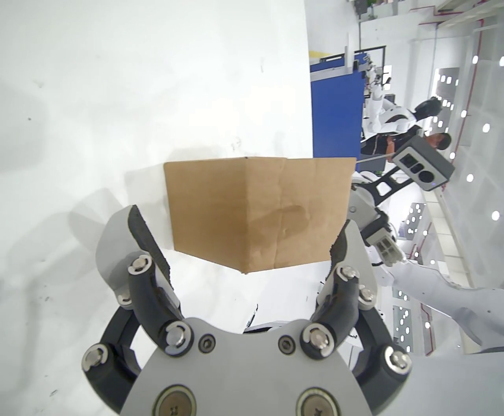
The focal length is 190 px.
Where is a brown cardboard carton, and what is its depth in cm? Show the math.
Location: (244, 214)
Endpoints: (259, 157), (265, 269)
Apparent span = sqrt((265 - 259)**2 + (269 - 157)**2) = 112 px
Actual span ~ 8.1 cm
Depth = focal length * actual span / apparent span = 190 * 8.1 / 112 = 13.7 cm
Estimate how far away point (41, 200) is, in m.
0.094
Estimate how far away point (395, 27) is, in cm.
442.5
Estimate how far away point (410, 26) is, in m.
4.289
